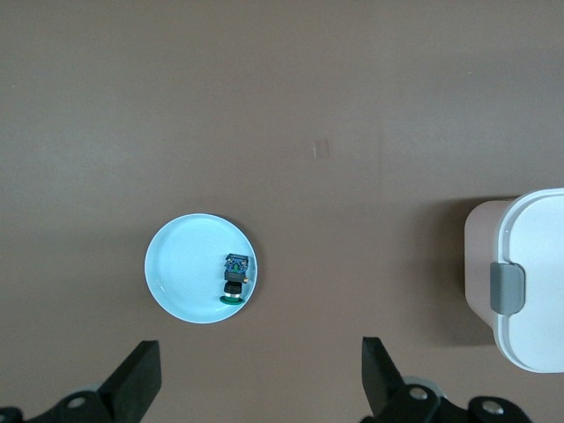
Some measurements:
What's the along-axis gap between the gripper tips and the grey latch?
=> approx. 9.8 inches
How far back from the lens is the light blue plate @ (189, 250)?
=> approx. 22.5 inches
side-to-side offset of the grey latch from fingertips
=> 11.1 inches to the right
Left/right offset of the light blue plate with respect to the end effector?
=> 5.9 inches to the left
